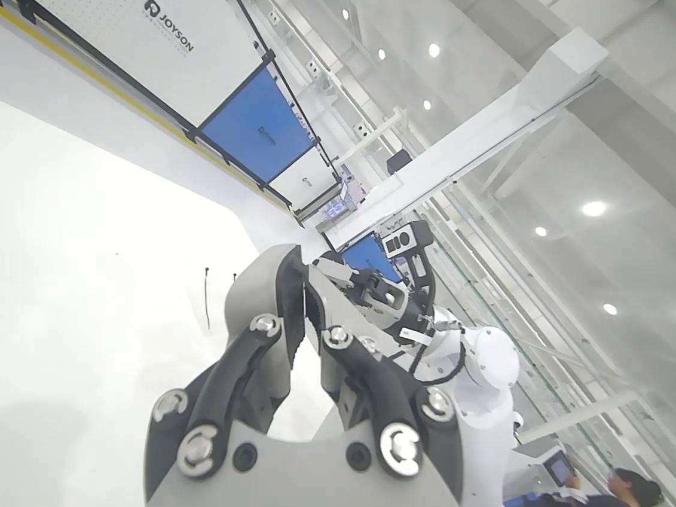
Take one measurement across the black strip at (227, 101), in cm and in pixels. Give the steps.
Physical size ~ 80.1 cm
Edges: (201, 130), (273, 52)
Apparent size = sqrt((273 - 201)**2 + (130 - 52)**2) = 106 px
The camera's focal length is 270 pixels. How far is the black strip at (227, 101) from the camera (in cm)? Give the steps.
Distance from the camera = focal length * physical size / apparent size = 270 * 80.1 / 106 = 204.0 cm
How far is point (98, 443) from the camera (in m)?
0.225
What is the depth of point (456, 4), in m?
2.800
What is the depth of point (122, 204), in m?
0.412
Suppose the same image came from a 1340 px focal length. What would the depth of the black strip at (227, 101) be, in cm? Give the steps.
Distance from the camera = focal length * physical size / apparent size = 1340 * 80.1 / 106 = 1012.6 cm
